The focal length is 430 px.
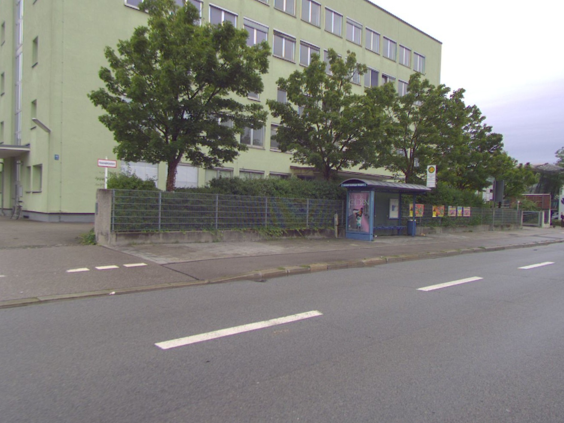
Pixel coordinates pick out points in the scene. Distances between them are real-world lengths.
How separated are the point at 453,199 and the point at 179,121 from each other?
67.6 feet

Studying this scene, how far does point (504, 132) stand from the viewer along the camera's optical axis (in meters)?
32.4

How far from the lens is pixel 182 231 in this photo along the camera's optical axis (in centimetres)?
1410

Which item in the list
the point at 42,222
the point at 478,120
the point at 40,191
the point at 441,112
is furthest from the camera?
the point at 478,120

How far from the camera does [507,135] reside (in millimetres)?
31022

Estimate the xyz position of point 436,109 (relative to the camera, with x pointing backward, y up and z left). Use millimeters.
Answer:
(-25707, 5665, -8845)

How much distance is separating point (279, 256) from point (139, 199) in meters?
4.80

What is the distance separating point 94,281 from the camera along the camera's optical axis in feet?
26.4

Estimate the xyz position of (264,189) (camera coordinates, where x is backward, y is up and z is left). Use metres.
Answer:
(-17.19, 0.87, 0.72)

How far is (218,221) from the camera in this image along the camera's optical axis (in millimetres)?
15480

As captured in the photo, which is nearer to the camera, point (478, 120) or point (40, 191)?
point (40, 191)

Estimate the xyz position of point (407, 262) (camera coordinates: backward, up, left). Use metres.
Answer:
(-13.56, -1.50, -3.82)

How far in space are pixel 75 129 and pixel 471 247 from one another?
62.9ft

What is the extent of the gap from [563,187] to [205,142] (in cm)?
6452

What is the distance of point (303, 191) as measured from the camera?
19070 millimetres

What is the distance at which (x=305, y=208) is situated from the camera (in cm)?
1906

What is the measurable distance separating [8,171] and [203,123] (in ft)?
65.3

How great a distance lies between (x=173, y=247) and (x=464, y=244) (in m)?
13.3

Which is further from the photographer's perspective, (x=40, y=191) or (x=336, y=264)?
(x=40, y=191)

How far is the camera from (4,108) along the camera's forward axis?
2720 centimetres

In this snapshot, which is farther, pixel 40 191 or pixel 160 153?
pixel 40 191

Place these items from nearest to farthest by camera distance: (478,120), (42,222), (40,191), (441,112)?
(42,222), (40,191), (441,112), (478,120)

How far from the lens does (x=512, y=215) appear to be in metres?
38.5
